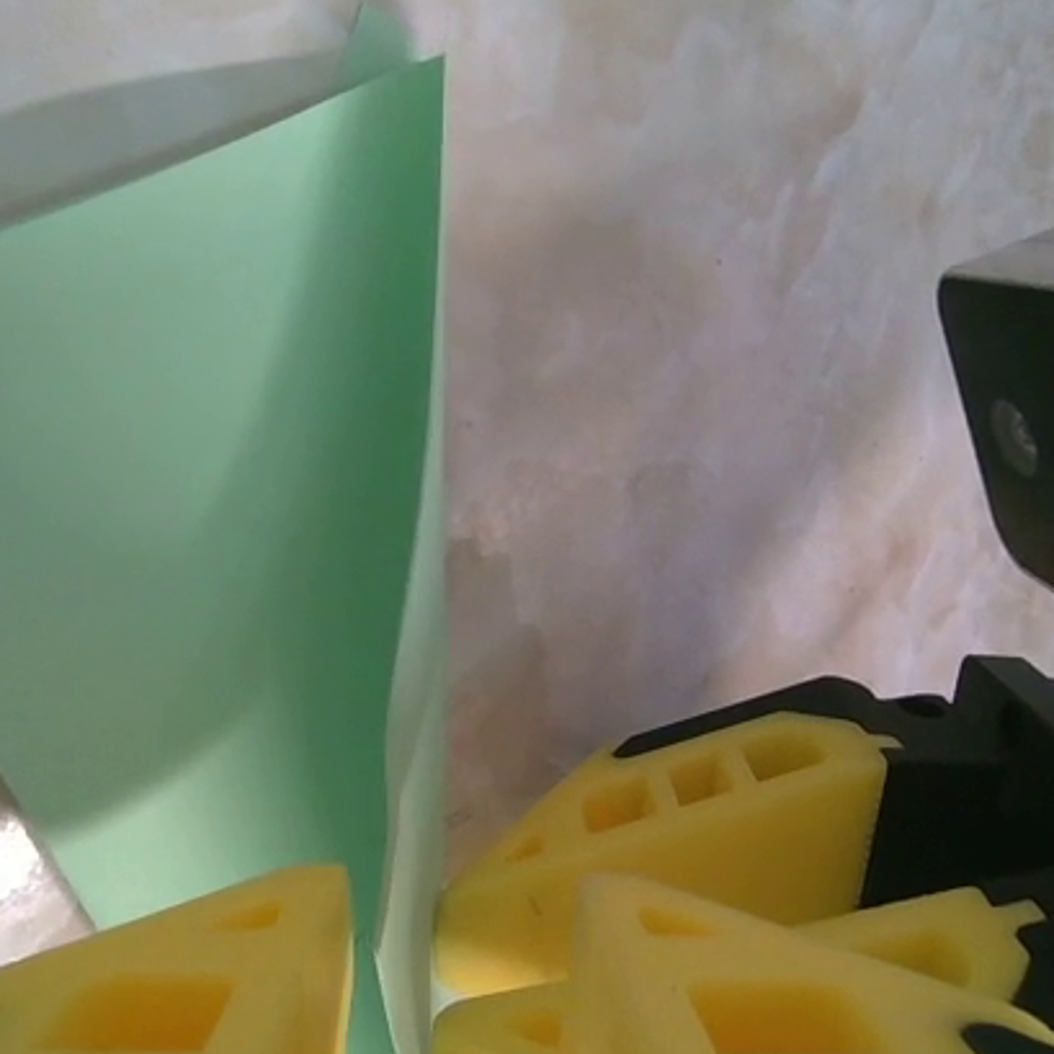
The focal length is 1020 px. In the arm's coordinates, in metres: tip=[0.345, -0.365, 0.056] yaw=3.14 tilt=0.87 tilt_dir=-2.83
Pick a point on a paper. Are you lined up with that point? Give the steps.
Paper: pixel (119, 434)
Where the gripper would land, going straight down: (221, 791)
Gap right in the image ≈ -0.010 m
Gap up in the image ≈ 0.042 m
Image right, in the arm's axes = (cos(yaw), sin(yaw)) = (cos(3.14), sin(3.14)) = (-1.000, 0.002)
Image up, in the arm's axes = (-sin(yaw), cos(yaw)) = (-0.002, -1.000)
Move = gap right × image right + gap up × image up = -0.010 × (-1.000, 0.002) + 0.042 × (-0.002, -1.000) = (0.010, -0.042) m
Target = tip + move = (0.345, -0.365) + (0.010, -0.042) = (0.355, -0.407) m
Length of the move = √(0.010² + (-0.042)²) = 0.043 m
Lined up (within 0.02 m)? 0.043 ≥ 0.02, so no
